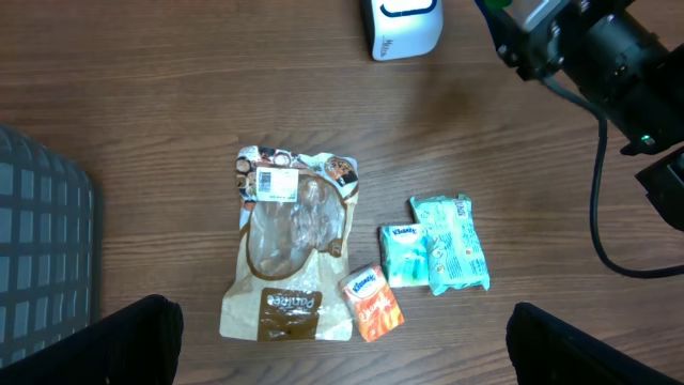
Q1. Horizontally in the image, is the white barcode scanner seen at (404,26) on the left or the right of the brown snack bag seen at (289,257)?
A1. right

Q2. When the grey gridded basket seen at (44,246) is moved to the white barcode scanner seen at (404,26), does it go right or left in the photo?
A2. right

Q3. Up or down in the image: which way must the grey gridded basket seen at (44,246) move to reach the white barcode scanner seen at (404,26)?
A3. up

